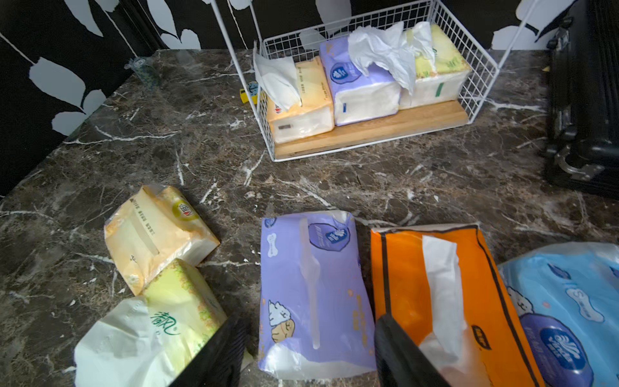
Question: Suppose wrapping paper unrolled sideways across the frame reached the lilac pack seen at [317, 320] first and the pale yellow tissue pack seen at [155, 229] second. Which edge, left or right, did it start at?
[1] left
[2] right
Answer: [2]

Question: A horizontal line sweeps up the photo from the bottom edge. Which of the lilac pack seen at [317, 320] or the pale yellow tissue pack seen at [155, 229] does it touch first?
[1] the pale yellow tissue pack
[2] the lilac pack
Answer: [2]

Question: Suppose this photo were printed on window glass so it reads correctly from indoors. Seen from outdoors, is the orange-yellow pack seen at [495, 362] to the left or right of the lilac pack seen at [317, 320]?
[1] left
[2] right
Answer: [1]

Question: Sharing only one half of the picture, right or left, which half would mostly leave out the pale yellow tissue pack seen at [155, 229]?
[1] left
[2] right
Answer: [2]

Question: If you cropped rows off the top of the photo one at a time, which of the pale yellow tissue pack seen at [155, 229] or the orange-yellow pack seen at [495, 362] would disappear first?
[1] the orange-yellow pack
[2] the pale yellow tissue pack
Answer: [2]

